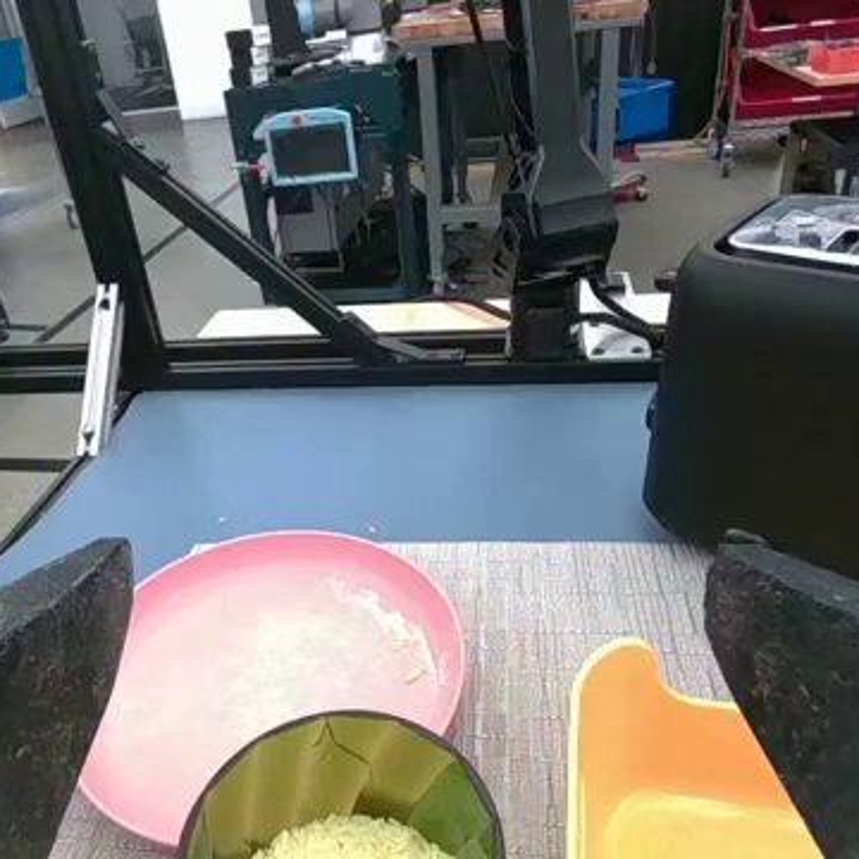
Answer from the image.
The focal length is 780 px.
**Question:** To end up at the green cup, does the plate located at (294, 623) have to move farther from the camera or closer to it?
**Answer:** Closer.

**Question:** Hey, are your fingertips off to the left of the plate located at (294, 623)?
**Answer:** No.

